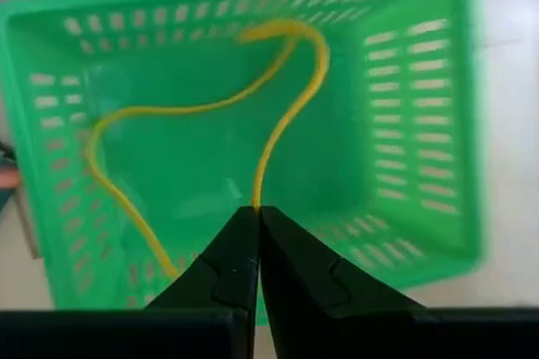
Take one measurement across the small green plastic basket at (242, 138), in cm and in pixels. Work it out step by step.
Actual size ≈ 15.0 cm
Edge pixels: (17, 155), (475, 118)
Size in the image = sqrt((475 - 17)^2 + (155 - 118)^2) = 459 px
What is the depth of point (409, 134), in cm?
16.6
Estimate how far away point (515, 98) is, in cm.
20.7
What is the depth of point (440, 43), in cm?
14.4
